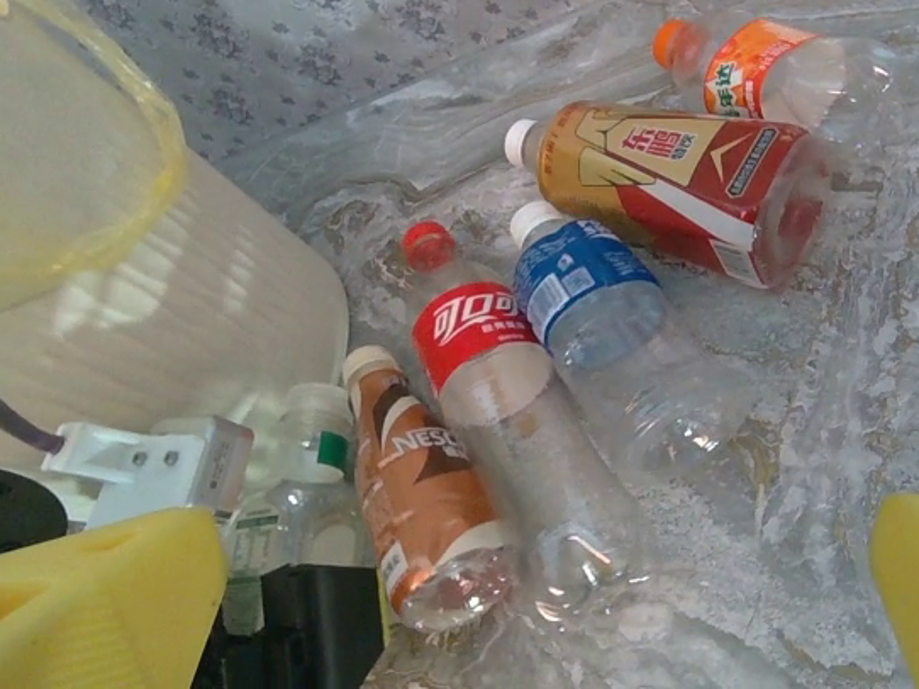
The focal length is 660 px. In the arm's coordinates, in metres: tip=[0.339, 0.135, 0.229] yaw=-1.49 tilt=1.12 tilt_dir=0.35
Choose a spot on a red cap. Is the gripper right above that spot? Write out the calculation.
Red cap: at (426, 243)
Where the gripper would land: (816, 656)
Gap right in the image ≈ -0.162 m
Gap up in the image ≈ 0.223 m
Image right, in the arm's axes = (cos(yaw), sin(yaw)) = (cos(-1.49), sin(-1.49)) = (0.081, -0.997)
Image up, in the arm's axes = (-sin(yaw), cos(yaw)) = (0.997, 0.081)
Move = gap right × image right + gap up × image up = -0.162 × (0.081, -0.997) + 0.223 × (0.997, 0.081) = (0.209, 0.180) m
New position = tip + move = (0.339, 0.135) + (0.209, 0.180) = (0.548, 0.315) m
Distance to move = √(0.209² + 0.180²) = 0.276 m
Lined up (within 0.02 m)? 0.276 ≥ 0.02, so no
